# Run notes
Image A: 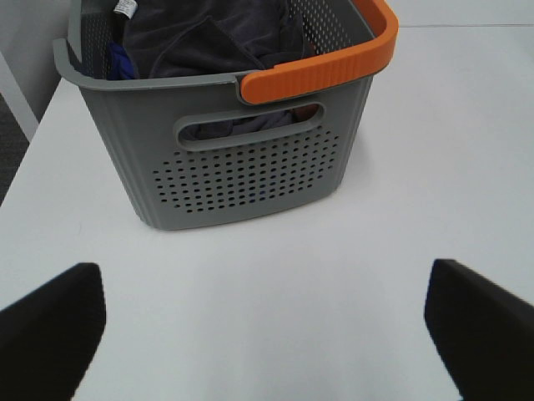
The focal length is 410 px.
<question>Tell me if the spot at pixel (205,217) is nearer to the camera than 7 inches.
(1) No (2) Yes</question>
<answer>(1) No</answer>
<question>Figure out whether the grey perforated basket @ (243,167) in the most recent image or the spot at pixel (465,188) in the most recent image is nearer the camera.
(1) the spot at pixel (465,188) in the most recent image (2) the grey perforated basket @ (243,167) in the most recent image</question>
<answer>(2) the grey perforated basket @ (243,167) in the most recent image</answer>
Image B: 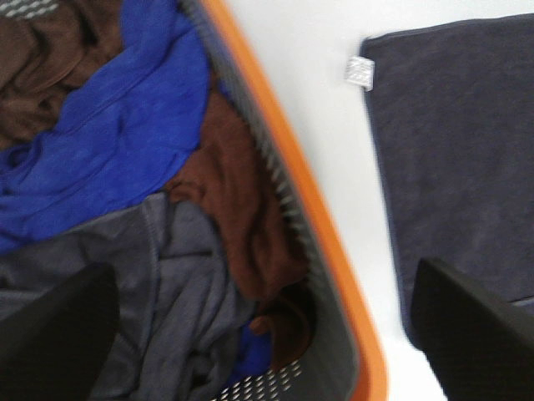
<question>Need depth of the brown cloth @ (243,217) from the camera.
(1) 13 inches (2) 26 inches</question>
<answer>(1) 13 inches</answer>
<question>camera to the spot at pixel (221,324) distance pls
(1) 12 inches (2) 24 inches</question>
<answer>(1) 12 inches</answer>
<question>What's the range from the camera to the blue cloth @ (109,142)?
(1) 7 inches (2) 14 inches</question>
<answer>(2) 14 inches</answer>
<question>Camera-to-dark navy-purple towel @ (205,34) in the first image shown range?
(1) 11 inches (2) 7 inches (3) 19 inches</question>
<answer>(3) 19 inches</answer>
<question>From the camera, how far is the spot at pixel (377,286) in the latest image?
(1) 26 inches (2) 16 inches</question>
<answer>(2) 16 inches</answer>
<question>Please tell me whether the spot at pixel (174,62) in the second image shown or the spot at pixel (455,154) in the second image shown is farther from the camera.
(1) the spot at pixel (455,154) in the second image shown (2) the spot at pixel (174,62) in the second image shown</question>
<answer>(1) the spot at pixel (455,154) in the second image shown</answer>
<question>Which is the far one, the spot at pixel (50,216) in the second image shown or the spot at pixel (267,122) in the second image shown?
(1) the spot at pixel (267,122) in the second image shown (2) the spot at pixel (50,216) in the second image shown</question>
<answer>(2) the spot at pixel (50,216) in the second image shown</answer>
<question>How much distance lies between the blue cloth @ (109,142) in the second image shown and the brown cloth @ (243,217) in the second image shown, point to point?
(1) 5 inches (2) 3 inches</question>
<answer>(1) 5 inches</answer>
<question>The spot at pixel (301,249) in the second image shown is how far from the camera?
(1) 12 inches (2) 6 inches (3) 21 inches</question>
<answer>(1) 12 inches</answer>
